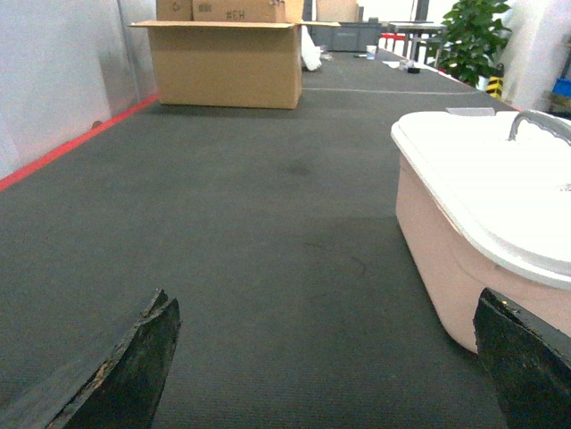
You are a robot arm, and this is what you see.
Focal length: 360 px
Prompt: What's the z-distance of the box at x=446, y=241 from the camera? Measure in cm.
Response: About 33.3 centimeters.

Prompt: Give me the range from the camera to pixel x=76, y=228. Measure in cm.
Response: 53.4 centimeters from the camera.

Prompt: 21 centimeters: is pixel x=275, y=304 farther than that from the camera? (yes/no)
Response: yes

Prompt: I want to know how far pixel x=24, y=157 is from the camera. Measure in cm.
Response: About 75.5 centimeters from the camera.

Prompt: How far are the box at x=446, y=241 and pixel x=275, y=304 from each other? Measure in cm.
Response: Around 19.0 centimeters, point to point.

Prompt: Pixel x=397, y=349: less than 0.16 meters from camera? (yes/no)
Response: no

